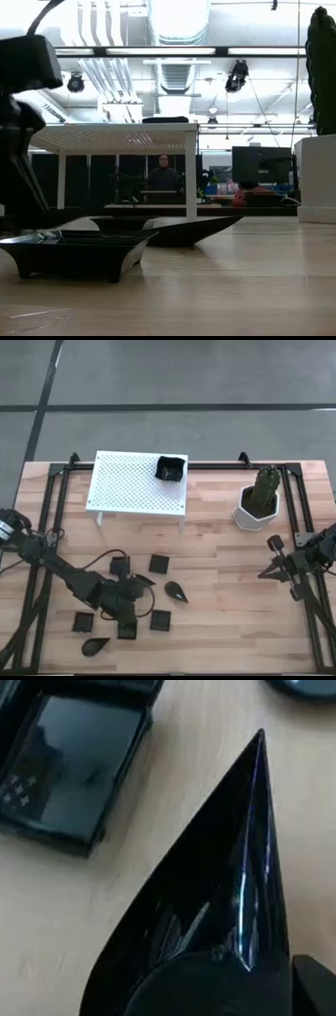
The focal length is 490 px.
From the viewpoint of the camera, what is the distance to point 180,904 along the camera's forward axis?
0.12m

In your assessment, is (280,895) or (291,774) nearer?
(280,895)

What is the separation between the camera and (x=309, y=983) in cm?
8.4

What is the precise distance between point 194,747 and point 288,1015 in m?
0.10

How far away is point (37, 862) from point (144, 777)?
0.04 metres

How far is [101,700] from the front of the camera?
0.556 ft

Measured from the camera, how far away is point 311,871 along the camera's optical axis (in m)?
0.13

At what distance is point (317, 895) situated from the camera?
0.13 metres

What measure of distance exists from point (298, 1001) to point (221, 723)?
0.10 meters

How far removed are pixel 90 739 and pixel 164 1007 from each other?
9.1 cm

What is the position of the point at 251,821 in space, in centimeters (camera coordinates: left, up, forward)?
(-2.0, 0.6, 11.4)

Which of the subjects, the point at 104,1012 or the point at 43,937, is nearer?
the point at 104,1012

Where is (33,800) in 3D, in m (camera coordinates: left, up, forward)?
(0.041, 0.015, 0.166)

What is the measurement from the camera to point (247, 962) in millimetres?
110

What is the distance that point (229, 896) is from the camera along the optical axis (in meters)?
0.12

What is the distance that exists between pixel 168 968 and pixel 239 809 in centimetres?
4.1

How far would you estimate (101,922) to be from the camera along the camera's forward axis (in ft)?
0.49

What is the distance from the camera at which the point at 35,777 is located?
0.17 m

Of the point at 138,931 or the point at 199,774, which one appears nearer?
the point at 138,931

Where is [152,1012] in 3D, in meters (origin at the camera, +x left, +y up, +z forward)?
(0.004, -0.039, 0.115)
